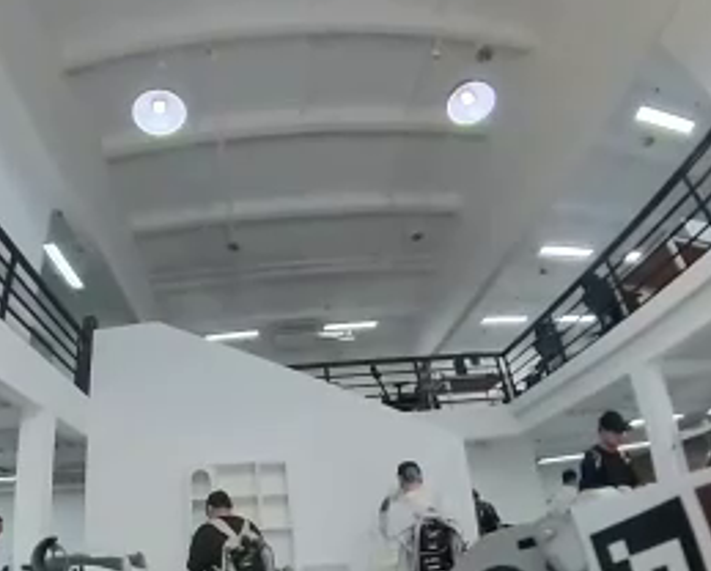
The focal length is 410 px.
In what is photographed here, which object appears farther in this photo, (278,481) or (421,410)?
(421,410)

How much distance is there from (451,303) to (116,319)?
6055mm

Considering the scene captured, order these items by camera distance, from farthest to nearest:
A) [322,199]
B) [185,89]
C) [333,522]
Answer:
[322,199]
[185,89]
[333,522]

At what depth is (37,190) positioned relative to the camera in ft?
11.923

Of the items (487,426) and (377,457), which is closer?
(377,457)

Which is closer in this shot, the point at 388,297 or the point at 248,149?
the point at 248,149

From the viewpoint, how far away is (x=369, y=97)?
5.705 m

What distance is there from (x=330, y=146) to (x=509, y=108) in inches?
97.77

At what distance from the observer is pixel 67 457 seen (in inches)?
159.42

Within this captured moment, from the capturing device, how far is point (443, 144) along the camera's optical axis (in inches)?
252.13

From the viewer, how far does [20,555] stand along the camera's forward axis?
193.2cm

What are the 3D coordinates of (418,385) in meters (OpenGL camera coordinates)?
(1.002, -1.489, -6.447)

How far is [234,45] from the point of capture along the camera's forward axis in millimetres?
4717

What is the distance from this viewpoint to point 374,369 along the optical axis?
6.678 m

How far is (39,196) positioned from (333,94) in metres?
3.773

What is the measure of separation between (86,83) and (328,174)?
3.501 metres

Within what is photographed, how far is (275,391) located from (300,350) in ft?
17.467

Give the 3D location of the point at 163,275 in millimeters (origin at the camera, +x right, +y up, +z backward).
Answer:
(-3417, 310, -7135)

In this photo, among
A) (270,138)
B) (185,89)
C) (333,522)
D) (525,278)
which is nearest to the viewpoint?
(333,522)

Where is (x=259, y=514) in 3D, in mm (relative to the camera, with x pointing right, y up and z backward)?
(-786, -2050, -3282)

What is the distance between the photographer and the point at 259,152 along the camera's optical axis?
593.0 centimetres

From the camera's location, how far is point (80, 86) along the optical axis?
14.245 feet

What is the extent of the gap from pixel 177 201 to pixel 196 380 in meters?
3.359
